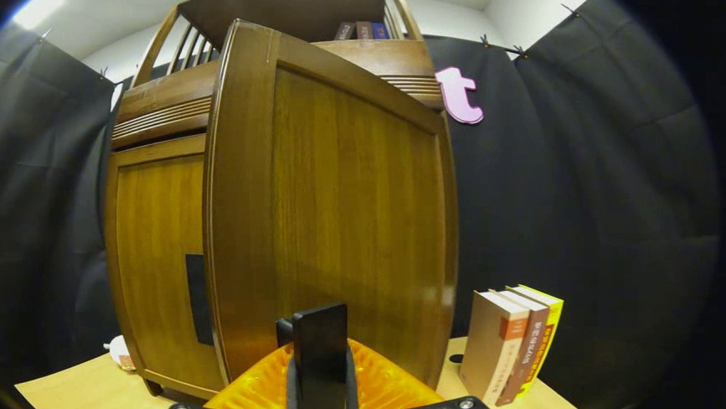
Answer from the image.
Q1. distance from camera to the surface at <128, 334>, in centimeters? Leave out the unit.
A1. 31

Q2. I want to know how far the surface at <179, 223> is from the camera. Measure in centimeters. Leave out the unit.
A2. 33

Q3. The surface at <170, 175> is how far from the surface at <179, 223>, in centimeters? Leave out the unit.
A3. 9

